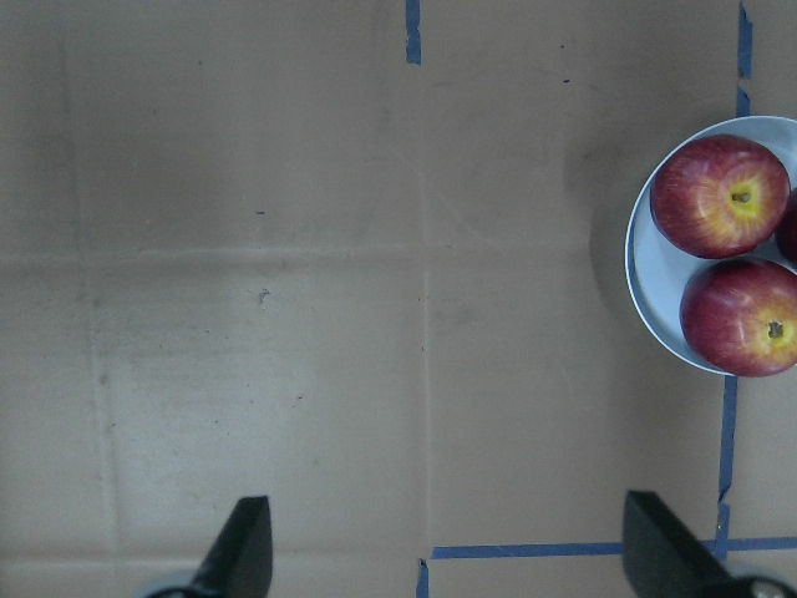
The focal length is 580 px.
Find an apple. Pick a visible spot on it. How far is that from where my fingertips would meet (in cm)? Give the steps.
Where the fingertips would meet: pixel (443, 507), depth ≈ 16.0 cm
Apple: pixel (720, 189), depth ≈ 34.9 cm
Ahead = object depth - fingertip depth = 34.9 - 16.0 = 18.9 cm
Right of the fingertips ≈ 18.1 cm
Down from the fingertips ≈ -12.3 cm
Distance = √(ahead² + right² + down²) = √(18.9² + 18.1² + (-12.3)²) = 28.9 cm
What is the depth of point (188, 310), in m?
0.429
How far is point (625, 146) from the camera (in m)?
0.413
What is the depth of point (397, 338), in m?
0.431
